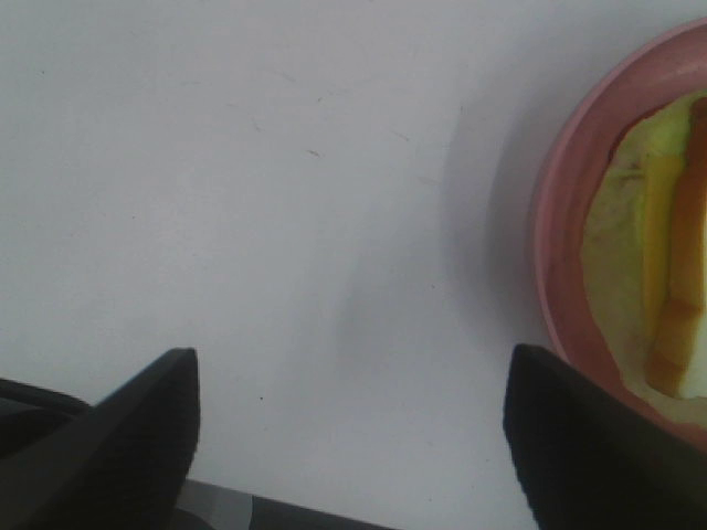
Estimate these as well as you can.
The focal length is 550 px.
> How far am I from the sandwich at 646,275, measured at the fingertips (m)? A rough figure will do. Number only.
0.17
> fingertips to the salmon-pink plate at 563,220, forward component along the approach axis only (m)? A rough figure will do. Number only.
0.15
> lateral offset of the salmon-pink plate at 563,220 from the gripper fingers (m)? A rough figure will do.
right: 0.10
